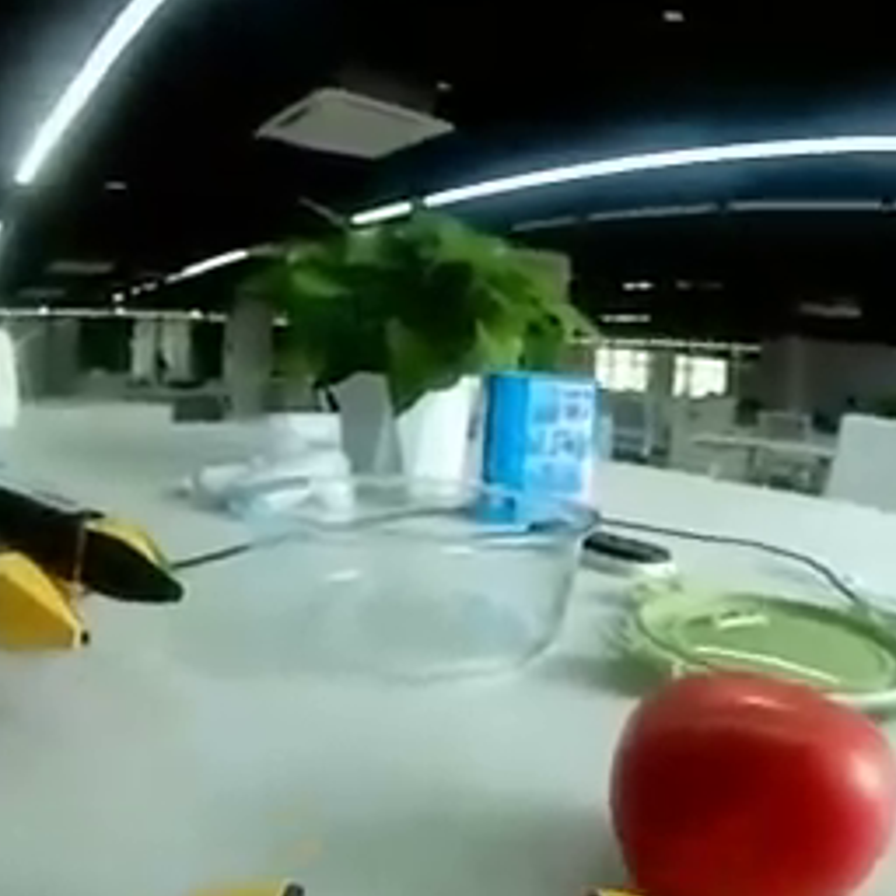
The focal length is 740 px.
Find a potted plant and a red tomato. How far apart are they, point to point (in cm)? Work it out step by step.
Potted plant: pixel (414, 306), depth ≈ 70.6 cm
Red tomato: pixel (757, 789), depth ≈ 13.7 cm
Gap across the image ≈ 30.7 cm
Depth gap = 70.6 - 13.7 = 56.9 cm
Total distance = √(gap across the image² + depth gap²) = √(30.7² + 56.9²) = 64.7 cm
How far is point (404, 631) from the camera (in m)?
0.323
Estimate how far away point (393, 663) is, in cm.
31.6
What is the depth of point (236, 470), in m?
0.657
